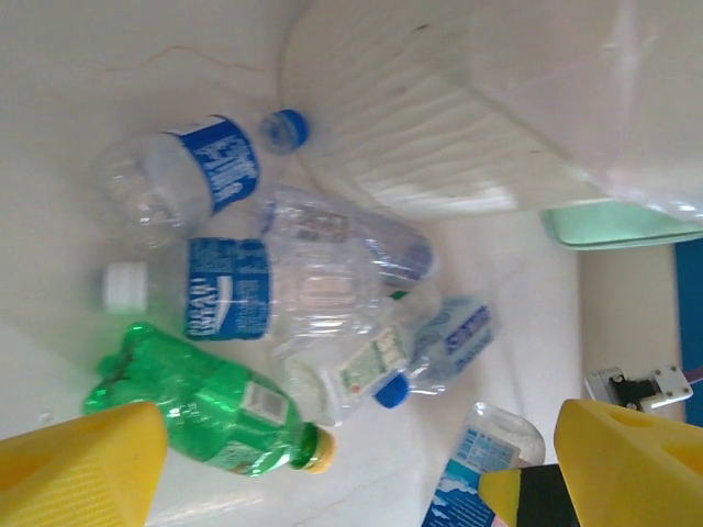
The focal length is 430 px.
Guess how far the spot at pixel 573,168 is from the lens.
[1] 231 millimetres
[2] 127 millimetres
[1] 231 millimetres

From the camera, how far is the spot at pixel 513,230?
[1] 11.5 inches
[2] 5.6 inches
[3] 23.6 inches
[3] 23.6 inches

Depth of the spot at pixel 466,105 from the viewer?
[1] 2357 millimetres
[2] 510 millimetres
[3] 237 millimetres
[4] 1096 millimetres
[3] 237 millimetres

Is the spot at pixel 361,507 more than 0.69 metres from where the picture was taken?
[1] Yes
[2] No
[2] No

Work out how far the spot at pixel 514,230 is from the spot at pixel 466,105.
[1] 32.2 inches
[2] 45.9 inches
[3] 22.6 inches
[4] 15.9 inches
[4] 15.9 inches

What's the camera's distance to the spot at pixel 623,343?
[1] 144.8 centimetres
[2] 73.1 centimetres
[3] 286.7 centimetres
[2] 73.1 centimetres

